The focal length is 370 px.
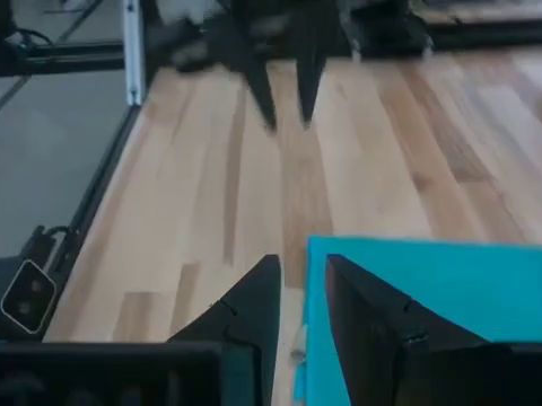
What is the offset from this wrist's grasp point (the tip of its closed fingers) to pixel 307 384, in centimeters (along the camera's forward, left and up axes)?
(12.9, -1.4, -9.9)

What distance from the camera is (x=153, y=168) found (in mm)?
409

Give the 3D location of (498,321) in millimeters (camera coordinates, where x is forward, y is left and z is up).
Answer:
(261, -163, -85)

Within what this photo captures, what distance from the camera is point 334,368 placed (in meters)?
0.24

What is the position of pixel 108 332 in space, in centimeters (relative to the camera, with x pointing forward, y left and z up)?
(27.6, 12.3, -9.8)

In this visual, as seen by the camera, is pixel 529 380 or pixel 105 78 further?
pixel 105 78

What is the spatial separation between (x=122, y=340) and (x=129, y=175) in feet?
0.63

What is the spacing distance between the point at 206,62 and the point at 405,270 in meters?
0.24

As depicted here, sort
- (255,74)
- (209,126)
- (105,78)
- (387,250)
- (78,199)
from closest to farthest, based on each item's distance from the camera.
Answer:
1. (255,74)
2. (387,250)
3. (78,199)
4. (209,126)
5. (105,78)

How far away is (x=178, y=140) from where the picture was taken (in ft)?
1.46

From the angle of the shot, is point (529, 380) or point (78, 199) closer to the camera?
point (529, 380)

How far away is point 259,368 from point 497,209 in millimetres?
347

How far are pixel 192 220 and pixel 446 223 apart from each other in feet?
0.78

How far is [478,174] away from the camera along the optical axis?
1.242ft

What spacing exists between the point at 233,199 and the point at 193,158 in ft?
0.28

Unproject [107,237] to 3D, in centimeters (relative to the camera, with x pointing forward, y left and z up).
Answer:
(34.3, 15.4, -3.2)

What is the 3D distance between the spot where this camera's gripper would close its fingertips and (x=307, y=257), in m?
0.21

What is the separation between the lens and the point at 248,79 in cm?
25.7

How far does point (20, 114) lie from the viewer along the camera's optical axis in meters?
1.94

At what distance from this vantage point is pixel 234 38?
0.25 metres

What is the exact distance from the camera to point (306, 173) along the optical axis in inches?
15.47

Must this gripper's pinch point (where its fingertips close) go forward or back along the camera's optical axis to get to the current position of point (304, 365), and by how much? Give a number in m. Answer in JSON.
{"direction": "forward", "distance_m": 0.142}

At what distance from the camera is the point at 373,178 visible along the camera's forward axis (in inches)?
15.05

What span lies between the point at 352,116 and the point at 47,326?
38.9 centimetres

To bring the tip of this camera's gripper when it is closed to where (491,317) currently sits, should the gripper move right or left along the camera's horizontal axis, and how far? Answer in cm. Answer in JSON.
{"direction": "right", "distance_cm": 15.0}

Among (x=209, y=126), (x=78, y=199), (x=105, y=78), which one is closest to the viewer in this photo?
(x=78, y=199)

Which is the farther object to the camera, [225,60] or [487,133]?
[487,133]
